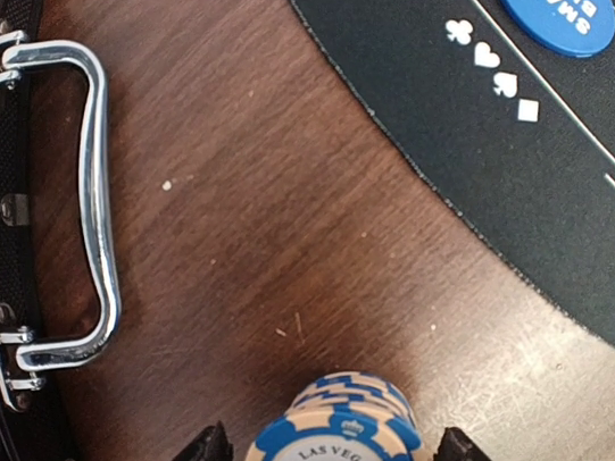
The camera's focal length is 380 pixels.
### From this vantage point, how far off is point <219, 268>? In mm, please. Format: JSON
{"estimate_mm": 111}

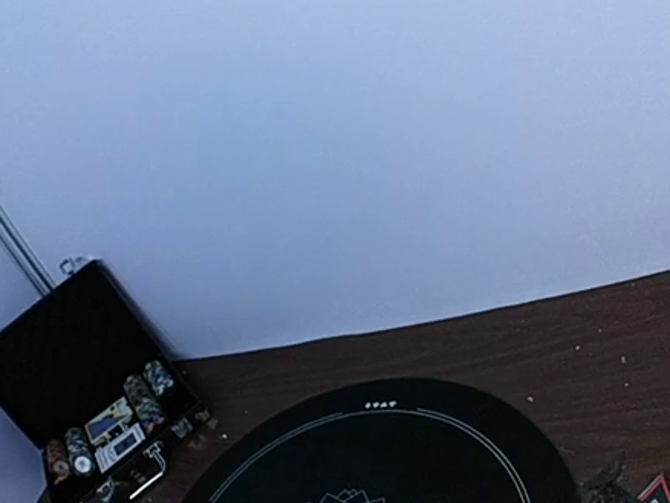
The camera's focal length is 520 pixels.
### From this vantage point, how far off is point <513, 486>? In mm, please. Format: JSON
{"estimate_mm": 441}

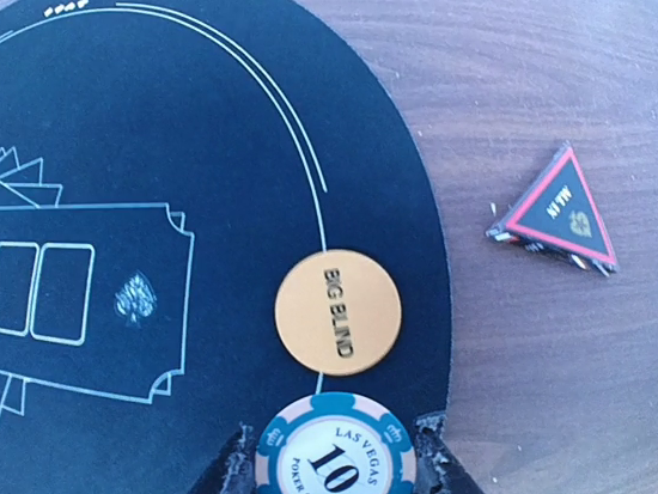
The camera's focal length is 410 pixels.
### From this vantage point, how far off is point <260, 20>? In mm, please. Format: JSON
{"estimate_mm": 203}

